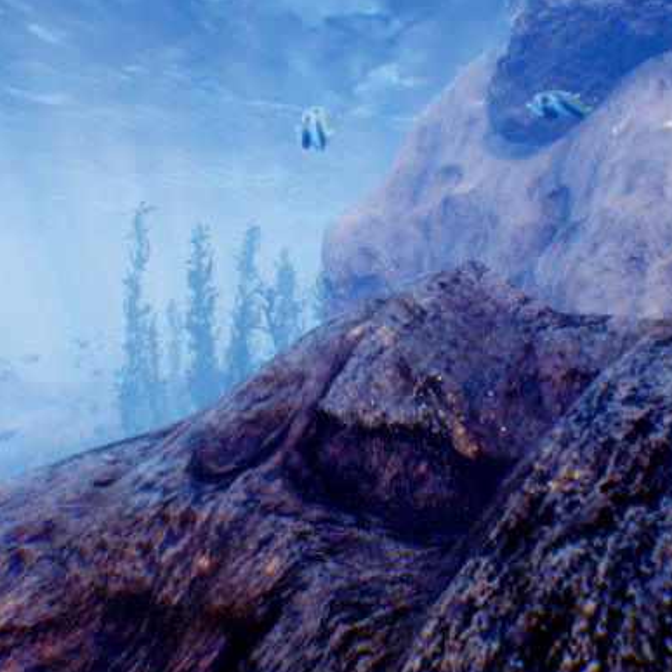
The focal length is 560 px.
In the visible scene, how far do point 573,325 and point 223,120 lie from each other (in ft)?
69.7

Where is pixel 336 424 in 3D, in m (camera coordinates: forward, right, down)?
(2.87, 0.01, 0.43)

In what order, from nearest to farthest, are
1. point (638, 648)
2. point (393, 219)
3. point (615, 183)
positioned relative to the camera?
point (638, 648) → point (615, 183) → point (393, 219)

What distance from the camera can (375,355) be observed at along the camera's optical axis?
10.1ft

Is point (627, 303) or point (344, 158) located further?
point (344, 158)

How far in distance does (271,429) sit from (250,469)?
295mm

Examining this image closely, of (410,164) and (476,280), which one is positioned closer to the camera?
(476,280)

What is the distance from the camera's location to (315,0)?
41.7ft

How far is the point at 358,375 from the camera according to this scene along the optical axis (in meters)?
3.00

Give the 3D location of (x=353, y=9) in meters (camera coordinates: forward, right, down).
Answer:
(13.11, 0.44, -8.23)

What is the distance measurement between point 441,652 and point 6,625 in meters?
1.93

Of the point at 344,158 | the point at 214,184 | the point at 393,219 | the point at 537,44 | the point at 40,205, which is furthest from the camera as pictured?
the point at 40,205

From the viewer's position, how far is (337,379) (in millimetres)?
2978

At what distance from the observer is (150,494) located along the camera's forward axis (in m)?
2.87

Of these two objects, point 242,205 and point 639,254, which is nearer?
point 639,254

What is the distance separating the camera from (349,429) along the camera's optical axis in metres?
2.88

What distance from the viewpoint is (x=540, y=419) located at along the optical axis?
269 centimetres

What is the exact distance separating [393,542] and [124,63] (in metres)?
17.8

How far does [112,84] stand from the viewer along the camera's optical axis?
58.5ft

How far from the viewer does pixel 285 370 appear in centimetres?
356

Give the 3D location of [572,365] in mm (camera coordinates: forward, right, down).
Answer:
(2751, 1202, 140)

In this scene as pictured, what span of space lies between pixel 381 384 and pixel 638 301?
14.9ft

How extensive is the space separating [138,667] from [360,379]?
149cm
